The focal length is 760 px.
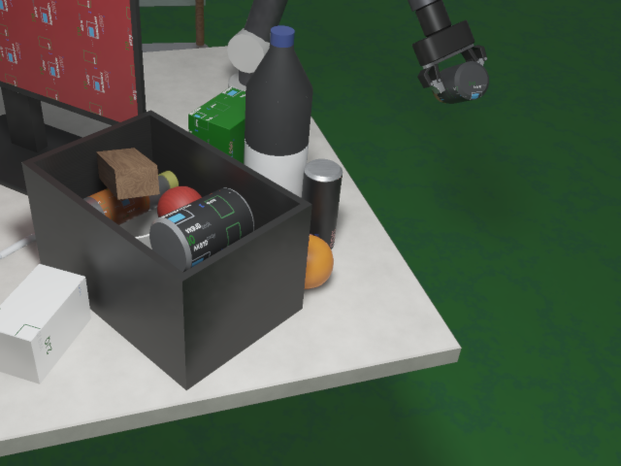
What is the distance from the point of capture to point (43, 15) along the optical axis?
41.43 inches

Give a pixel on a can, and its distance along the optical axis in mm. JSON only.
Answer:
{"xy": [323, 197], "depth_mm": 1032}

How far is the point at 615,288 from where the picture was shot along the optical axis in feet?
8.038

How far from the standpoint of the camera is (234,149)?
3.431 ft

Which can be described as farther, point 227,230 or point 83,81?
point 83,81

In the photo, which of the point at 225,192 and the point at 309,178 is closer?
the point at 225,192

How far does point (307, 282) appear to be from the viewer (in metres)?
1.006

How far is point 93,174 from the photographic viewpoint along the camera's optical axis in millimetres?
1013

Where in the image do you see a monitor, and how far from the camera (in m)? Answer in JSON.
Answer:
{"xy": [28, 68], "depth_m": 1.123}

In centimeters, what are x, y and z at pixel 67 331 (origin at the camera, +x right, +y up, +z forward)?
(-29.1, -11.8, 90.9)

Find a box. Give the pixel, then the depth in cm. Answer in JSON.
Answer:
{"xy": [37, 323], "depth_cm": 85.2}

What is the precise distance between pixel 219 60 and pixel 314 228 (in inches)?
25.38

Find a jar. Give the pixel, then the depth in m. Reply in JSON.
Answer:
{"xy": [463, 83], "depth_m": 1.243}

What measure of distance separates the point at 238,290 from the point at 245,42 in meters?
0.629

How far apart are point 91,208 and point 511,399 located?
4.926 ft

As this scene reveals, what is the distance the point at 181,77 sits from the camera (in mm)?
1502

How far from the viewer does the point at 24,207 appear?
3.726 ft

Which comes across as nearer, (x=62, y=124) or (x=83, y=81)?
(x=83, y=81)

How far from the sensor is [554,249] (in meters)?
2.587

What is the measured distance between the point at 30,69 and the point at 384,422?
4.144 feet

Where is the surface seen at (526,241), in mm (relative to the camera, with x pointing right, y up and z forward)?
(734, -28, 2613)
